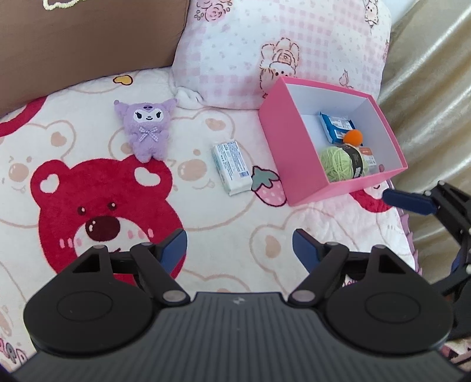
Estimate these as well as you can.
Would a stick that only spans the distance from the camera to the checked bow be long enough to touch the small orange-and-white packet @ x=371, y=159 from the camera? no
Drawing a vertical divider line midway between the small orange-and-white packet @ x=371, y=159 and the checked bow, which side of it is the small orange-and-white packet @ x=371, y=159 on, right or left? right
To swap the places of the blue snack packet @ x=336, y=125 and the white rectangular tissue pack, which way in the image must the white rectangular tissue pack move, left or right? right
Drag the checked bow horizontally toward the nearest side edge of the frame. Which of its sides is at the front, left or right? left
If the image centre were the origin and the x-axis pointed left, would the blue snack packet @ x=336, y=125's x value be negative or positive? negative
